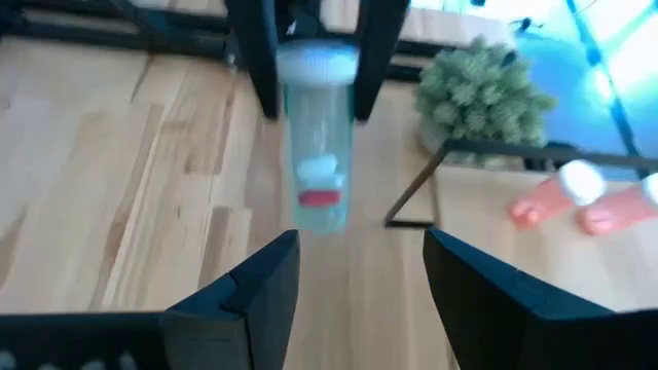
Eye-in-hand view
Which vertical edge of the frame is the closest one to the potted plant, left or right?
Right
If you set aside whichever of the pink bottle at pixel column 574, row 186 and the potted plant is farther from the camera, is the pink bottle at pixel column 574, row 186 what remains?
Yes
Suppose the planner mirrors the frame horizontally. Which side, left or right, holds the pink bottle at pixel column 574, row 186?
Left
